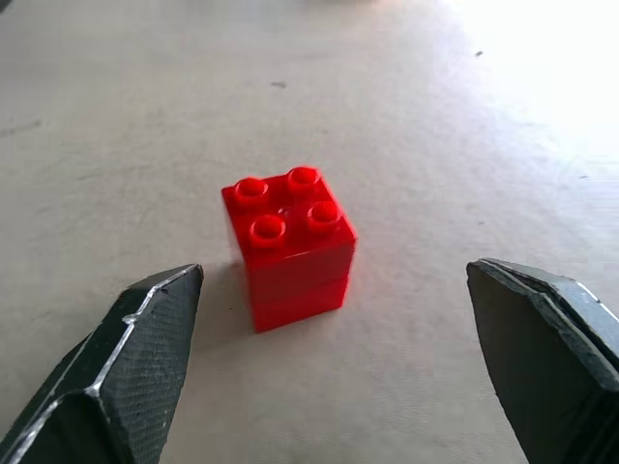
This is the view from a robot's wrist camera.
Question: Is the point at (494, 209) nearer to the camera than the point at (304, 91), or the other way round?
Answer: The point at (494, 209).

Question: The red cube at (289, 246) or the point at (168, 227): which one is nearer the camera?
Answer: The red cube at (289, 246).

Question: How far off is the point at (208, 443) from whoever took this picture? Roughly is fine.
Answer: About 10 centimetres.

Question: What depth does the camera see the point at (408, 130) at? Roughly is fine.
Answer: About 19 centimetres.

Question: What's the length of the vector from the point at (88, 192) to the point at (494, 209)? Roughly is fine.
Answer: About 17 centimetres.

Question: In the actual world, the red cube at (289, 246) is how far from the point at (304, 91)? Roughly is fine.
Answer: About 14 centimetres.

